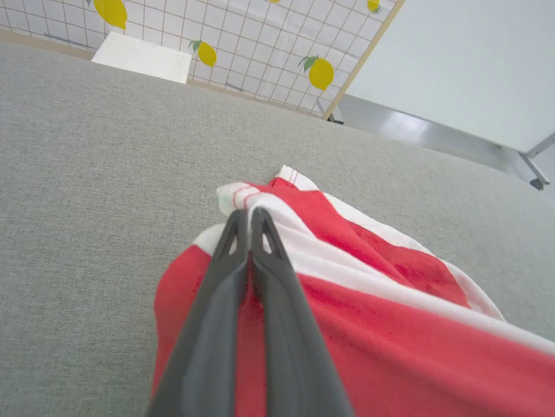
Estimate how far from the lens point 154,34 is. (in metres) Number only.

0.690

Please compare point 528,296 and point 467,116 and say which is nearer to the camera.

point 528,296

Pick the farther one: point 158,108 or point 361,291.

point 158,108

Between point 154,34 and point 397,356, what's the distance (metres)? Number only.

0.844

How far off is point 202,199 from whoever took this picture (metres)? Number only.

0.240

